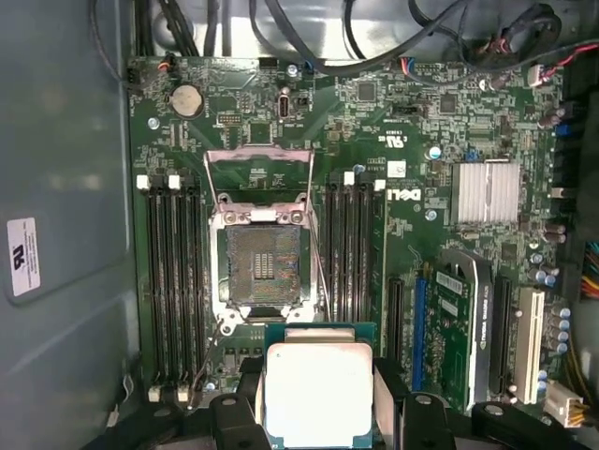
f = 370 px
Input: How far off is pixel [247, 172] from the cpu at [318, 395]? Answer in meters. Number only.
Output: 0.163
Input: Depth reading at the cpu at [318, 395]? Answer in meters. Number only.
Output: 0.143
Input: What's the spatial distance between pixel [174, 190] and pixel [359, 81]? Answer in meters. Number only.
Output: 0.150
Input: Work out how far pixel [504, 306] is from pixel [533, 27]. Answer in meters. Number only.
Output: 0.202
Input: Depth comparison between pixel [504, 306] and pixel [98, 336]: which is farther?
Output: pixel [504, 306]
